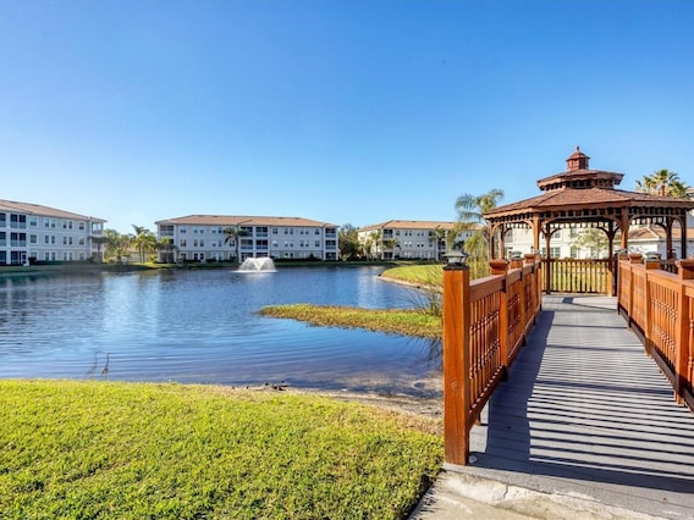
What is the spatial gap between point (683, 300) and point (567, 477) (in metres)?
1.97

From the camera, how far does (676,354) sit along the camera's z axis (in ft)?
13.3

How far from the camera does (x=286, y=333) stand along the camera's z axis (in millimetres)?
12832

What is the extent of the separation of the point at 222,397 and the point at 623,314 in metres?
8.01

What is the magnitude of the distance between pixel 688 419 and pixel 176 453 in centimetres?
434

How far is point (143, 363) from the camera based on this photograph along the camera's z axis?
957 centimetres

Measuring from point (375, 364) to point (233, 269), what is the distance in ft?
168

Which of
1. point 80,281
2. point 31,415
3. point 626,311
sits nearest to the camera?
point 31,415

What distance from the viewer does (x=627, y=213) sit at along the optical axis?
1198 cm

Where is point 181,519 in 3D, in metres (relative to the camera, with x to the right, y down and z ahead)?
(-1.01, 1.58, 2.58)

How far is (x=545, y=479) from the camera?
276 cm

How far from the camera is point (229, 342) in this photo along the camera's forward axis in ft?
38.5

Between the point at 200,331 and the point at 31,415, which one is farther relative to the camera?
the point at 200,331

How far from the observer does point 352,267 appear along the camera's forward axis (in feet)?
200

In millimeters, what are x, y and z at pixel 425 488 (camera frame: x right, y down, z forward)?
(524, 1526, 2822)

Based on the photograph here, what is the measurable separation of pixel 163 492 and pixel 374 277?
118 feet

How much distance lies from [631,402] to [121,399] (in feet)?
18.3

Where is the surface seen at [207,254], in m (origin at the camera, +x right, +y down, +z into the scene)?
(-23.73, -0.90, 72.00)

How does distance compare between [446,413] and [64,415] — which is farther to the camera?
[64,415]

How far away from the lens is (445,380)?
10.1 ft

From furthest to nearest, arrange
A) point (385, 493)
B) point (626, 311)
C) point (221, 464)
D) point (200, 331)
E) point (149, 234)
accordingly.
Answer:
1. point (149, 234)
2. point (200, 331)
3. point (626, 311)
4. point (221, 464)
5. point (385, 493)

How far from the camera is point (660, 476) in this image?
2744 mm

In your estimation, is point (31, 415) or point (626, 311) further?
point (626, 311)
